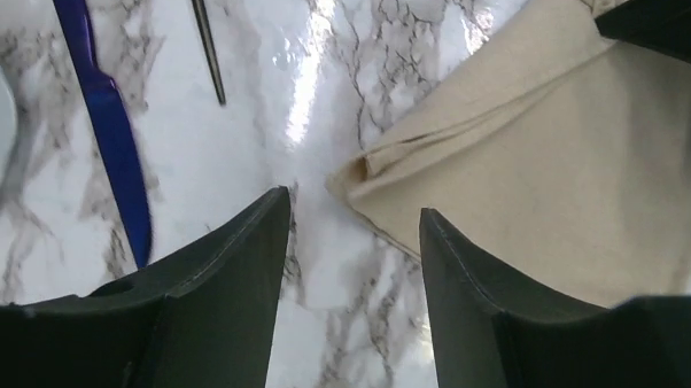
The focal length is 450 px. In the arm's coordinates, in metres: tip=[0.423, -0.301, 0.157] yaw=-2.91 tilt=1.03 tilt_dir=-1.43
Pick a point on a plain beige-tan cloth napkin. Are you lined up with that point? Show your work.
Plain beige-tan cloth napkin: pixel (572, 148)
Spot straight below the gripper: (329, 225)
Gap right in the picture ≈ 0.168 m
Gap up in the picture ≈ 0.052 m
Picture right, in the arm's axes = (cos(yaw), sin(yaw)) = (cos(-2.91), sin(-2.91)) = (-0.973, -0.230)
Picture up, in the arm's axes = (-sin(yaw), cos(yaw)) = (0.230, -0.973)
Move = gap right * picture right + gap up * picture up = 0.168 * (-0.973, -0.230) + 0.052 * (0.230, -0.973) = (-0.152, -0.089) m
Target = tip + move = (0.423, -0.301) + (-0.152, -0.089) = (0.271, -0.390) m
Distance to move = sqrt((-0.152)^2 + (-0.089)^2) = 0.176 m
Lined up (within 0.02 m)? 0.176 >= 0.02, so no
